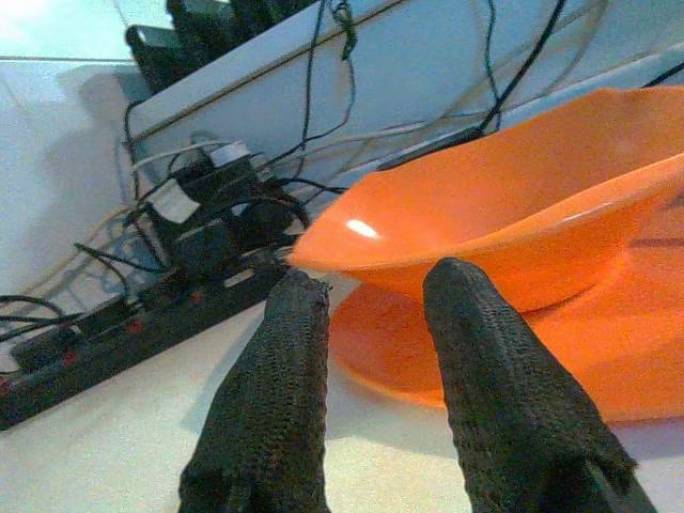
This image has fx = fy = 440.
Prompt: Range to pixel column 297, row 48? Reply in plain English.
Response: In this image, the depth of pixel column 297, row 48 is roughly 53.3 cm.

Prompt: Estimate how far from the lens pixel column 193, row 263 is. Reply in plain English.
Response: Relative to the camera, pixel column 193, row 263 sits at a depth of 35.9 cm.

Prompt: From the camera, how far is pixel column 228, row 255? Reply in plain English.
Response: The distance from the camera to pixel column 228, row 255 is 36.8 cm.

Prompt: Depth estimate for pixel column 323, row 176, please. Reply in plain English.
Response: The distance between the lens and pixel column 323, row 176 is 60.1 cm.

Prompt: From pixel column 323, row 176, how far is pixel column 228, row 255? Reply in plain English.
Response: The 3D distance between pixel column 323, row 176 and pixel column 228, row 255 comes to 26.8 cm.

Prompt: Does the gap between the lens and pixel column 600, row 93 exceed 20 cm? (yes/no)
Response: yes

